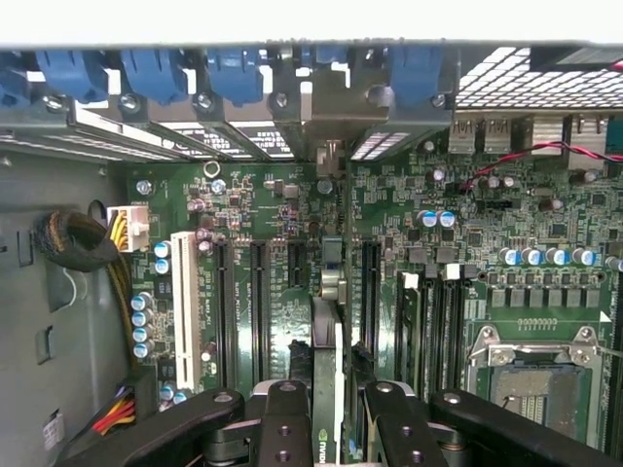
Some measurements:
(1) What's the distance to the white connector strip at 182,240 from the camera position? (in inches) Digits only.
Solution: 8
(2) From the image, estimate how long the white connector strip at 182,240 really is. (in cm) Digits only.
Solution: 9
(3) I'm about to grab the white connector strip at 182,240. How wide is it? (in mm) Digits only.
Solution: 14
